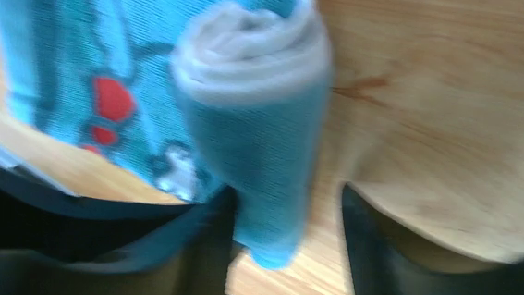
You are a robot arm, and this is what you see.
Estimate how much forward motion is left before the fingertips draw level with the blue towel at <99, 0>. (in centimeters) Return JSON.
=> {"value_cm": 6.8}
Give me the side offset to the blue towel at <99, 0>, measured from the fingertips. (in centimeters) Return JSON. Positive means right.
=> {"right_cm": -8.4}
